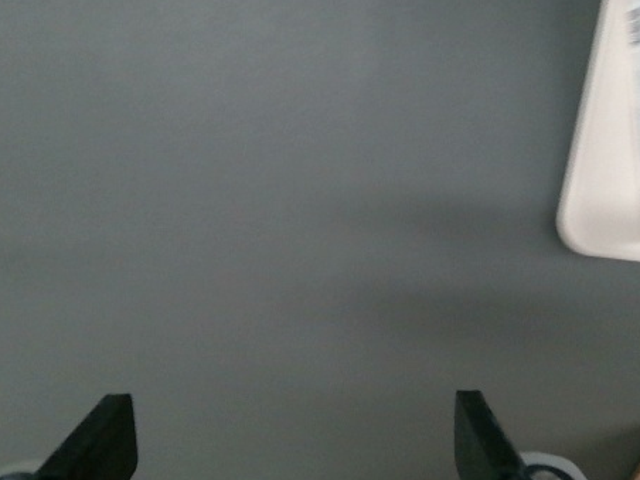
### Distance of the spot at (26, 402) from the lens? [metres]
0.558m.

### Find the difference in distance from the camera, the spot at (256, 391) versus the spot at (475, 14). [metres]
0.105m.

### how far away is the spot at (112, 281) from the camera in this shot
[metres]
0.516m.

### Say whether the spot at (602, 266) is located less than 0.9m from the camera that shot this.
Yep.

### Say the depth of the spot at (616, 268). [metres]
0.482m.

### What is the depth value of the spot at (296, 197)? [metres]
0.484m.

